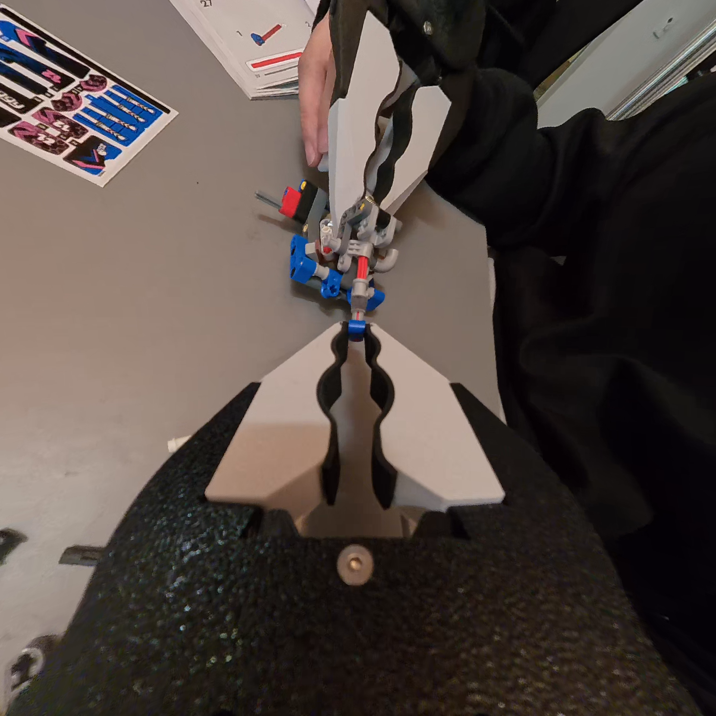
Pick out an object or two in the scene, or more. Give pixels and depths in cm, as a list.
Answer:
- small blue connector [355, 329]: 14.0 cm
- grey table [155, 310]: 13.9 cm
- half-built lego chassis [341, 251]: 15.9 cm
- red axle [362, 267]: 15.3 cm

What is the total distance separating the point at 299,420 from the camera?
8.3 centimetres

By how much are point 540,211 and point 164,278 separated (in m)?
0.38

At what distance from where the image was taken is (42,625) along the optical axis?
0.09 m

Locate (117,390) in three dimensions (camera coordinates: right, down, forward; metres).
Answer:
(-0.097, 0.013, 0.121)

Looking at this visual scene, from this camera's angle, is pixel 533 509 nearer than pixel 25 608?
Yes

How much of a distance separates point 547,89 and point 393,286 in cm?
422.9

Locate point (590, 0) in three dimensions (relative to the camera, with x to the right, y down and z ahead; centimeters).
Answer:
(66.1, -101.5, 85.4)

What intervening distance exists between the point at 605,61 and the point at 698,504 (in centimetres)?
416.5

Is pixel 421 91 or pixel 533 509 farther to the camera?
pixel 421 91

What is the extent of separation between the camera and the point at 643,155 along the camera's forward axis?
11.07 inches

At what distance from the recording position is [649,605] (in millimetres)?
229

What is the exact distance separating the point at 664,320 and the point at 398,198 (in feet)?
0.76

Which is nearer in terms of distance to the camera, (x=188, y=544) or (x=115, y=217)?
(x=188, y=544)

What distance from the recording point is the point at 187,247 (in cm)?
15.7

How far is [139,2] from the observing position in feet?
0.66

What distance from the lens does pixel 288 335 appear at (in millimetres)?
167

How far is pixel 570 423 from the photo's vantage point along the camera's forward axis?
26.2 centimetres
